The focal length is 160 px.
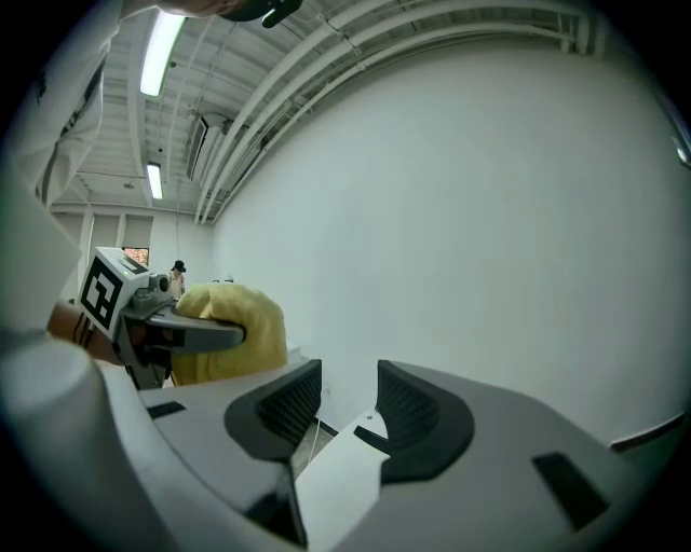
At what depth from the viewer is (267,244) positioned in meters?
1.431

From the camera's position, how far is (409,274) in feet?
2.185

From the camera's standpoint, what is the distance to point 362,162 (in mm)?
803

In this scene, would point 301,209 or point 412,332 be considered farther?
point 301,209

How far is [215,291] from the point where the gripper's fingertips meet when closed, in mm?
152

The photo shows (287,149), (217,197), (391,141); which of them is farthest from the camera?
(217,197)

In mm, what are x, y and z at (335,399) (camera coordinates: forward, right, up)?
(910, -74, -790)

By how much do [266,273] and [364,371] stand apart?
1.191m

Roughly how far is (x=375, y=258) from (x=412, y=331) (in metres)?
0.375

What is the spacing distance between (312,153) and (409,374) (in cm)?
145.3

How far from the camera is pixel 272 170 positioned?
57.41 inches

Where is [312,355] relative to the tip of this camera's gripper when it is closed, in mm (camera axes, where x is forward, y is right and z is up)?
(924, -224, -472)

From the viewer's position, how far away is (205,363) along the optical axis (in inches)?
5.29

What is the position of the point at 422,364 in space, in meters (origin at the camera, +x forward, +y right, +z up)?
(0.616, 0.328, -0.376)

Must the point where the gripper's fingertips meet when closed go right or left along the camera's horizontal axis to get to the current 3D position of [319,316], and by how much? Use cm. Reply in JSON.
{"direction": "left", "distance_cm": 16.5}

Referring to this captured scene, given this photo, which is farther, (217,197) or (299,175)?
(217,197)

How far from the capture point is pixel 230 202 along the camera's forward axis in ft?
8.045

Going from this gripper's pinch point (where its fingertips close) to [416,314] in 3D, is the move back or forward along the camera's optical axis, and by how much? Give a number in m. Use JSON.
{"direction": "forward", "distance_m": 0.540}

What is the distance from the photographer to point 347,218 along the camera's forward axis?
0.865 metres

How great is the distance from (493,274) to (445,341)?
1.036 feet

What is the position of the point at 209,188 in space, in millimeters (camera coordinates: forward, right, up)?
(2134, -2391, 1576)

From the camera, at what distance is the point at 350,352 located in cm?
84.5

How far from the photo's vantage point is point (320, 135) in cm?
102.5

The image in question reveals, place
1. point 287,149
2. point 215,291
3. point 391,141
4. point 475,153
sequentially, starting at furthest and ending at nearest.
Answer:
point 287,149 > point 391,141 > point 475,153 > point 215,291

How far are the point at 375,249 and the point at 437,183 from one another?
0.406 m

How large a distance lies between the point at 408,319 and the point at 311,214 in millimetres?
880

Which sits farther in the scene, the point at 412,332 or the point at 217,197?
the point at 217,197
